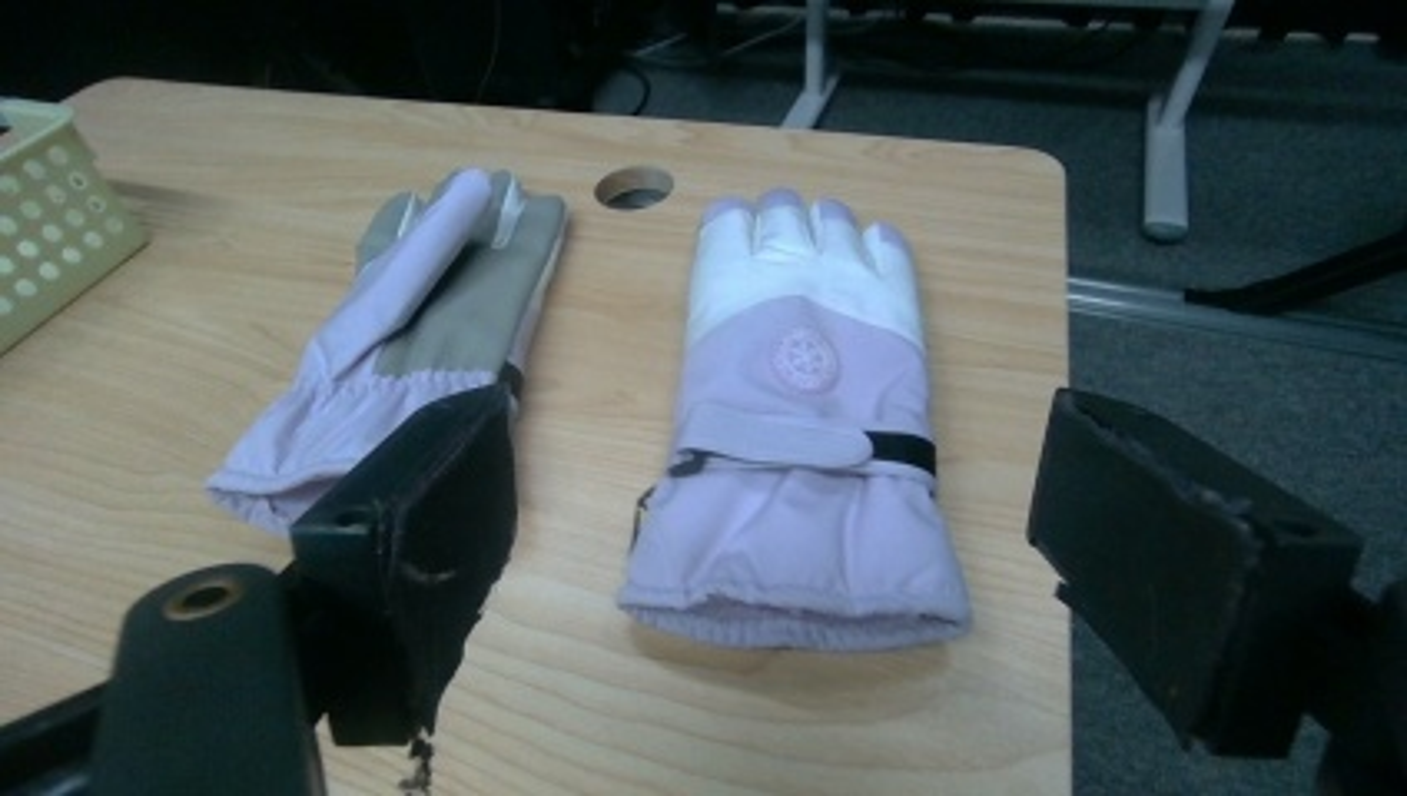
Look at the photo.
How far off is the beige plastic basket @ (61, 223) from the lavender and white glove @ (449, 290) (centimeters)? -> 25 centimeters
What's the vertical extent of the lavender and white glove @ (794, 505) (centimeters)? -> 4 centimeters
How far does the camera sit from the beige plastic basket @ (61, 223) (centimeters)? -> 41 centimeters
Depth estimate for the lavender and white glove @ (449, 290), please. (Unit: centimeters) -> 35 centimeters
